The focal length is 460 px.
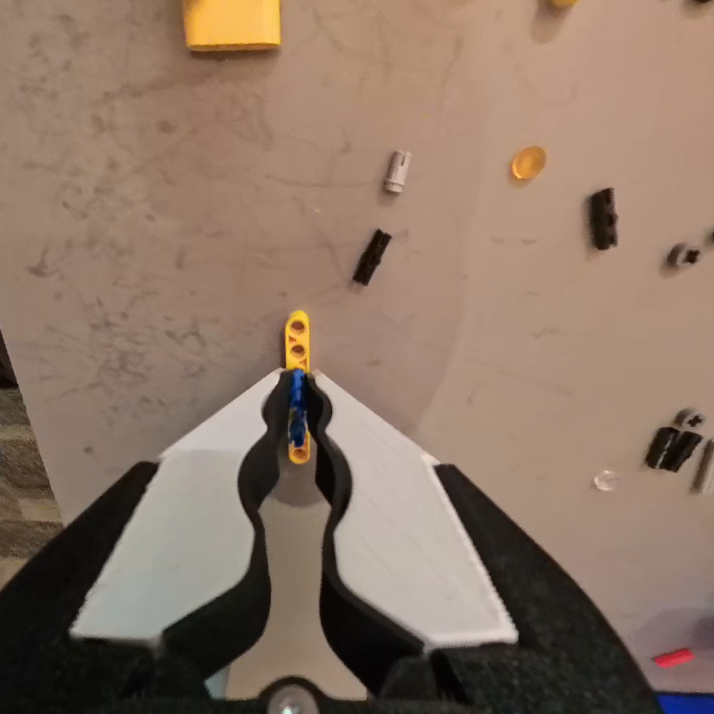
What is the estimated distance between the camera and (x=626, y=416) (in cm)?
17.7

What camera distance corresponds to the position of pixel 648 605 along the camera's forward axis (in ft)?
0.71

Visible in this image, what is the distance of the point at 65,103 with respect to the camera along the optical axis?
0.13m

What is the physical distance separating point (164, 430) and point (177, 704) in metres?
0.13

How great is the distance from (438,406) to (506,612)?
10.6cm

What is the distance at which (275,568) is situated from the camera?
193 millimetres

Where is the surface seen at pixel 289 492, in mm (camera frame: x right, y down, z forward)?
(-29, 57, 179)

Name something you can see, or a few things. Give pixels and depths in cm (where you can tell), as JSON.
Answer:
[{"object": "thin yellow beam", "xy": [297, 342], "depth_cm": 15.0}, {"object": "table", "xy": [170, 229], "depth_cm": 14.1}, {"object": "blue pin", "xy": [297, 407]}]

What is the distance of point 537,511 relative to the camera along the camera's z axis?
0.626 feet

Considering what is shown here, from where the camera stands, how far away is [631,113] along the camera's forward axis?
14.2cm

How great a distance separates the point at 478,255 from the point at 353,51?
6.4cm

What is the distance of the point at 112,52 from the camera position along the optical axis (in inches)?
4.91

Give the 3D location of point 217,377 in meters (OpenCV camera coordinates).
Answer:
(-0.051, 0.009, 0.159)

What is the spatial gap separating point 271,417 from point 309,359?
0.05 metres

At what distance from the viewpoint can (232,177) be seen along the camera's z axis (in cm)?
13.8
